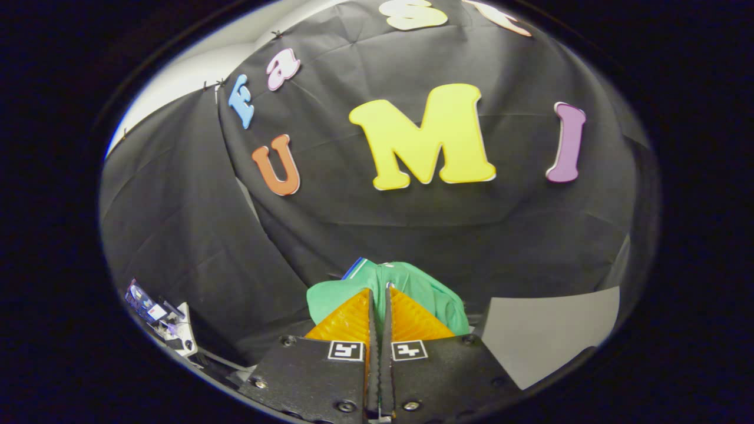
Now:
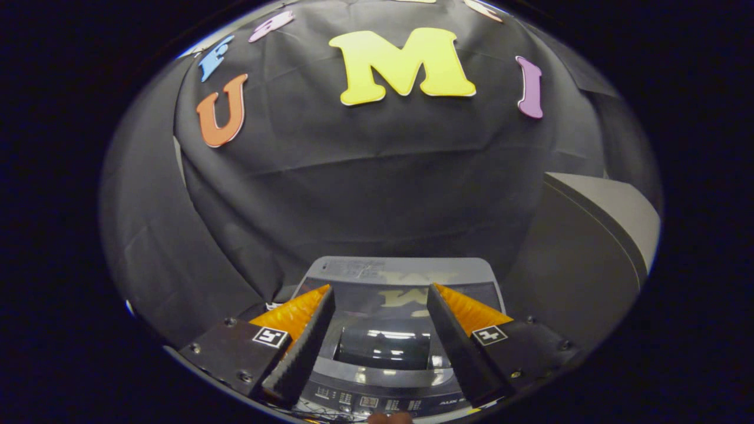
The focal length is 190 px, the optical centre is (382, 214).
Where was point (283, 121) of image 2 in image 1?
[336, 183]
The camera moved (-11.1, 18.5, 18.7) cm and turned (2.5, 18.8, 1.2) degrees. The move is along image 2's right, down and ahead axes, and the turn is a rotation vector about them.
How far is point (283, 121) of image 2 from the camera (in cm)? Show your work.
Match in image 1: (336, 183)
Lens distortion: too large to triangulate
Estimated depth ≈ 38.1 cm
